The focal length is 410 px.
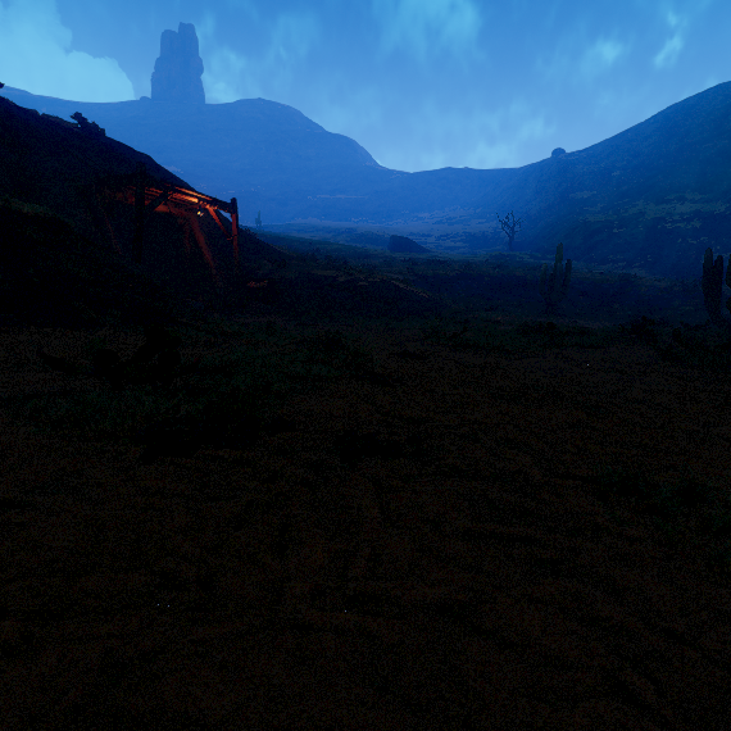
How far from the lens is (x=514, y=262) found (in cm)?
4947

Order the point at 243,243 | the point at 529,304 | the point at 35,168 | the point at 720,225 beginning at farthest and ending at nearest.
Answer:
the point at 720,225 → the point at 529,304 → the point at 243,243 → the point at 35,168

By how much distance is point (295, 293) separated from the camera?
63.7ft

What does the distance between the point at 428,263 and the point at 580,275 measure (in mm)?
12755

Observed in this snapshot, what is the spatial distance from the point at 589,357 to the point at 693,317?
23327 millimetres

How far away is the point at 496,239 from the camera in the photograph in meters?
71.8

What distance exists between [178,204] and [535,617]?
20793mm

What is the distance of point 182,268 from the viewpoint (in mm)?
19708

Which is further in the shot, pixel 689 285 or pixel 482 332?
pixel 689 285

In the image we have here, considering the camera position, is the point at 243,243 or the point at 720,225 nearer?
the point at 243,243

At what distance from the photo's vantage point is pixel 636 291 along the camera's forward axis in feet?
94.1

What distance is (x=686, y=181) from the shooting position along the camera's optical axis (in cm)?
6077

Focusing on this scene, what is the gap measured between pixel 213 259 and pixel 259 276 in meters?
2.32

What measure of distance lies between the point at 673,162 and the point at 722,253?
1430 inches

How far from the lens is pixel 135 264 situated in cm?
962

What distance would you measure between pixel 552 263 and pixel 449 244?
24018 millimetres

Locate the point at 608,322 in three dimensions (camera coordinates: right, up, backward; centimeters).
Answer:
(1240, 223, -2067)

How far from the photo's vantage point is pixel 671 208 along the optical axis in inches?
2148

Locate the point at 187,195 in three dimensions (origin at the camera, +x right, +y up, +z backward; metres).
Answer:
(-6.69, 6.43, -15.37)

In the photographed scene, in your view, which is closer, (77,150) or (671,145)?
(77,150)

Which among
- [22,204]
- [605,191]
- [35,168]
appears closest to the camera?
[22,204]

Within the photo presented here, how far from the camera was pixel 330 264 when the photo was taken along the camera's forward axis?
24433 millimetres

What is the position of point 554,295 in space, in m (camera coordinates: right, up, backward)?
(10.84, 4.05, -23.23)
